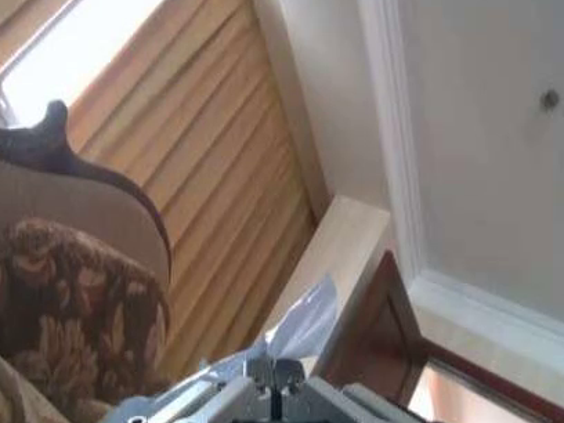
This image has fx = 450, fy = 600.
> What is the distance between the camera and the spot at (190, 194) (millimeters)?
2769 millimeters
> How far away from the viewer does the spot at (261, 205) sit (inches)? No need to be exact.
130 inches
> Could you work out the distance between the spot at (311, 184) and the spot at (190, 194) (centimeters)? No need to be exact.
117 centimeters
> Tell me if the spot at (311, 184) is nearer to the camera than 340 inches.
yes
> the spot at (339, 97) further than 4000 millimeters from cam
no
